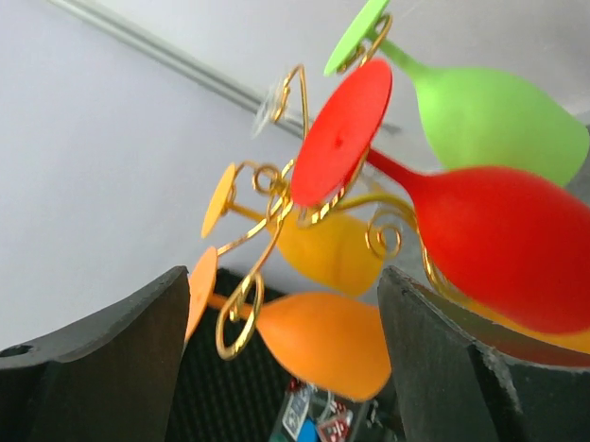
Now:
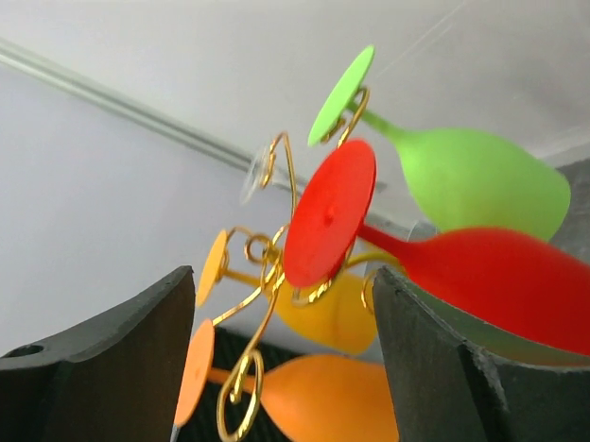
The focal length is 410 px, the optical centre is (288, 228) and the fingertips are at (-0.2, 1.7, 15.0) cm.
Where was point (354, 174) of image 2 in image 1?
[369, 96]
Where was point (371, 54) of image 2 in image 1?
out of view
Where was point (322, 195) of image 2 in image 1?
[336, 118]
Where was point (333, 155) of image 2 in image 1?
[350, 76]
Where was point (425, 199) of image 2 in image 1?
[438, 138]
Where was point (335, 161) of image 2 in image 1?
[352, 82]
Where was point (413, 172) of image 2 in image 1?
[429, 111]
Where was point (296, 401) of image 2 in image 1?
[292, 331]
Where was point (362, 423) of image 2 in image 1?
[356, 357]
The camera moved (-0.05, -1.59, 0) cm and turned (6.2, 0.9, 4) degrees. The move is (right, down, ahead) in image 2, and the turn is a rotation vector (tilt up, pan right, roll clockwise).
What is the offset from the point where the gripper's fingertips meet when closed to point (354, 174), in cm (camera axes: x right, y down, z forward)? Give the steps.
In image 1: (369, 96)
Lens distortion: small
Corrected for the turn = (369, 96) rotated by (-6.2, -0.9, -4) degrees = (353, 139)
Shift in y = 139 - 174 = -35 px
Pixels from centre = 139 - 228 = -89 px
Depth = (focal length · move down - pixels from centre · move ahead) / shift = (410 · (-1.59) - (-89) · 0) / (-35) = (-651.9 - 0) / (-35) = -651.9 / (-35) = 18.6 cm
Right of the camera = (x - centre x) · depth / focal length = (354 - 288) · 18.6 / 410 = 3.0 cm
Down from the camera = (y - centre y) · depth / focal length = (174 - 228) · 18.6 / 410 = -2.4 cm
From the fingertips = (right, down, depth) - fingertips = (3.0, -2.4, 18.6) - (-0.2, 1.7, 15.0) = (3.2, -4.1, 3.6) cm
Between the fingers? no
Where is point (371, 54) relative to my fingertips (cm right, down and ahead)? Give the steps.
In image 1: out of view, so can't triangulate
Depth ≈ 25.2 cm
Right of the camera = (x - centre x) · depth / focal length = (371 - 288) · 25.2 / 410 = 5.1 cm
Down from the camera = (y - centre y) · depth / focal length = (54 - 228) · 25.2 / 410 = -10.7 cm
From the fingertips = (right, down, depth) - fingertips = (5.1, -10.7, 25.2) - (-0.2, 1.7, 15.0) = (5.3, -12.4, 10.2) cm
Between the fingers? no
